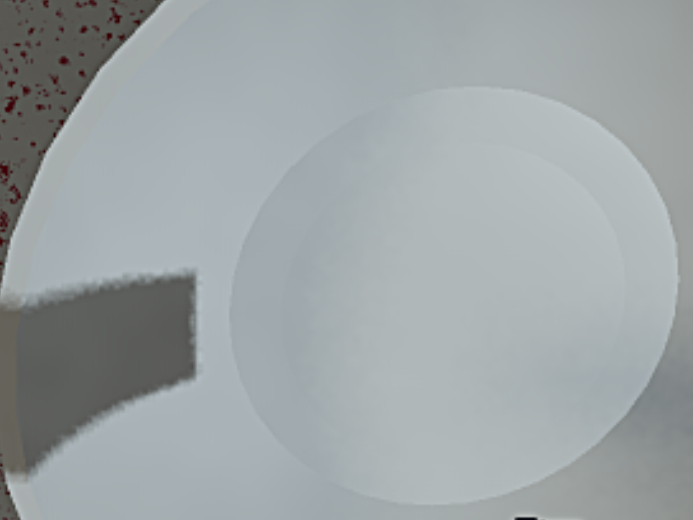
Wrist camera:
range to the bowl at pixel 513,296: 169 mm
distance from camera to pixel 434,36: 148 mm
pixel 676,253 distance from viewpoint: 170 mm
Euclidean pixel 676,253–the bowl at pixel 513,296: 26 mm
estimated depth of pixel 335,151: 158 mm
